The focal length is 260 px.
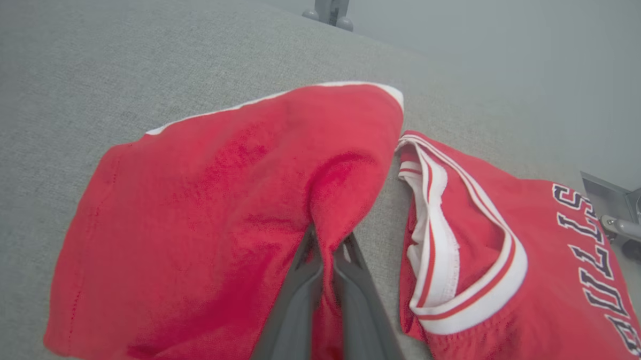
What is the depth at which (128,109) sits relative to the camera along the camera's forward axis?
0.670 ft

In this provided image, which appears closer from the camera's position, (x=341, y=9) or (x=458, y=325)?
(x=458, y=325)

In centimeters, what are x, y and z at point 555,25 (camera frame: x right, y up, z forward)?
(42.9, 28.4, 45.9)

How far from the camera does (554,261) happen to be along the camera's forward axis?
16.9cm

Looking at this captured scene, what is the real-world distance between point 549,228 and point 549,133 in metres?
0.176

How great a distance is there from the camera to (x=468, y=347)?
0.129m

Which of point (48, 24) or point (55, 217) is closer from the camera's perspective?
point (55, 217)

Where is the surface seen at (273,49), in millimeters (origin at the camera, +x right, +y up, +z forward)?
(-50, 139, 281)

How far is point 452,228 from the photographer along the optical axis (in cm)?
15.8

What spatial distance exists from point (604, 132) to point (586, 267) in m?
0.652

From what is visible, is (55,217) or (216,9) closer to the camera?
(55,217)

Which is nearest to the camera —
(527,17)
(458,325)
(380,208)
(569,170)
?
(458,325)

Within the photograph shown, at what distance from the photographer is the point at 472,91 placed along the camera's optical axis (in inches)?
12.40

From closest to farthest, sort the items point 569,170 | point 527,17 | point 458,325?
point 458,325
point 569,170
point 527,17

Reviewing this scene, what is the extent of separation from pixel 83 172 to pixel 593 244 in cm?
37.8

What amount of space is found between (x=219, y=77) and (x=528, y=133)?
1.101ft

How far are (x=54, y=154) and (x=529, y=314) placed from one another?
0.305 metres

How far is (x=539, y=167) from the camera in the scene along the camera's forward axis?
26.0 cm

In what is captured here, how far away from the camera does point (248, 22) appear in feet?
0.997

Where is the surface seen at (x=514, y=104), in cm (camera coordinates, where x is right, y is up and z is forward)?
(24.3, 9.5, 32.3)

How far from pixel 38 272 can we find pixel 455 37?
68.3 centimetres

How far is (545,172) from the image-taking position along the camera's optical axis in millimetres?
258

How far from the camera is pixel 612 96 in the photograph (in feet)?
1.688
